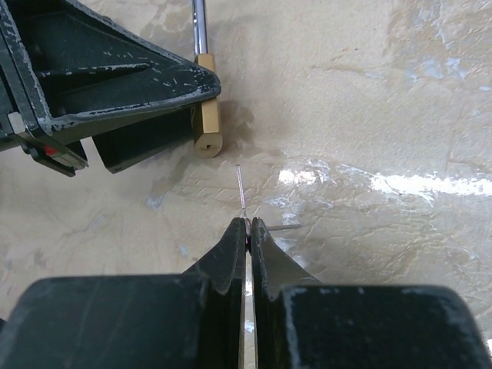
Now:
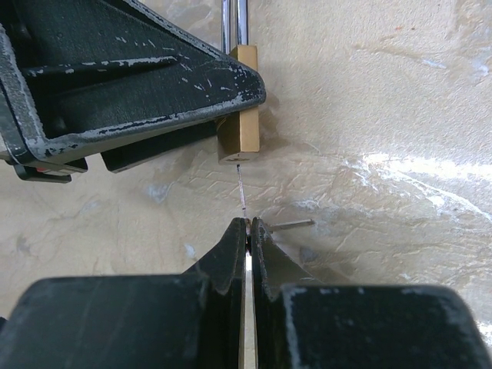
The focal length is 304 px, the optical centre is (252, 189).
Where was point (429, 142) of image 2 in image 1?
[375, 140]
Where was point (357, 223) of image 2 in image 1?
[321, 213]
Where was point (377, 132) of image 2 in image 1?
[333, 135]
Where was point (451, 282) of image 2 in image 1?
[402, 257]
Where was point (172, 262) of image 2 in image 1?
[168, 263]
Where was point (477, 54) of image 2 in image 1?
[407, 66]
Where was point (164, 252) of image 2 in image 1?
[161, 254]
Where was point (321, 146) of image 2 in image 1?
[289, 150]
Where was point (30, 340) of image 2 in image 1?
on the gripper
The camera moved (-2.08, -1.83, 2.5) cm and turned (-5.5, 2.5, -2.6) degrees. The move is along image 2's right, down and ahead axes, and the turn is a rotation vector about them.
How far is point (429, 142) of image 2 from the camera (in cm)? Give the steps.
Same point in image 1: (375, 140)
Lens distortion: small
Corrected for the turn = (375, 140) rotated by (5.5, -2.5, 2.6) degrees = (365, 116)
Disparity in x = 365 − 429 = -64 px
Pixels from centre = 365 − 252 = 113 px
Depth = (focal length × move right − pixels from centre × move ahead) / disparity = (304 × (-2.08) − 113 × 2.5) / (-64) = (-632.32 − 282.5) / (-64) = -914.82 / (-64) = 14.3 cm
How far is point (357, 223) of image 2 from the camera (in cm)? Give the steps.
Same point in image 1: (321, 213)
Lens distortion: small
Corrected for the turn = (321, 213) rotated by (5.5, -2.5, 2.6) degrees = (306, 186)
Disparity in x = 306 − 357 = -51 px
Pixels from centre = 306 − 252 = 54 px
Depth = (focal length × move right − pixels from centre × move ahead) / disparity = (304 × (-2.08) − 54 × 2.5) / (-51) = (-632.32 − 135) / (-51) = -767.32 / (-51) = 15.0 cm
